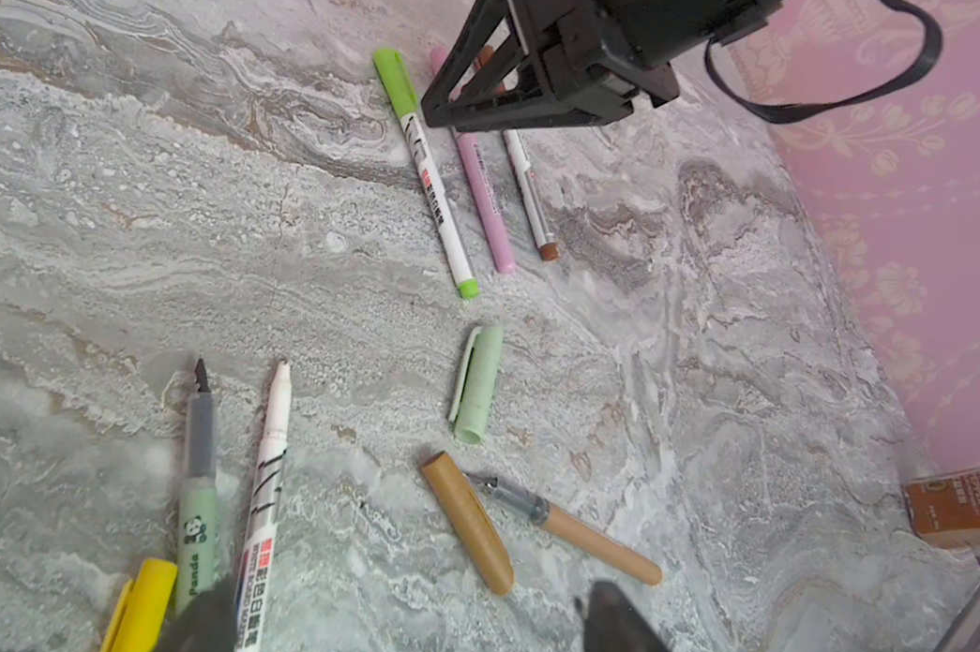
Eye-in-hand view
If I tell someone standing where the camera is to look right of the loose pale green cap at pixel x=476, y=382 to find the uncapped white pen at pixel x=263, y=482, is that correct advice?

no

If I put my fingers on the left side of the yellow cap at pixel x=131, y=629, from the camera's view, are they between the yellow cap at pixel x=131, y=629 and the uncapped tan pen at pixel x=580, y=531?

no

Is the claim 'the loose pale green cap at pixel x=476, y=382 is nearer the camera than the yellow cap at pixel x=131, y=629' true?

no

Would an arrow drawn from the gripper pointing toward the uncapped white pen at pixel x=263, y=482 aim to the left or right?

left

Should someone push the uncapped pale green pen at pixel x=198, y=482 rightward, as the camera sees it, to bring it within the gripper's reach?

yes

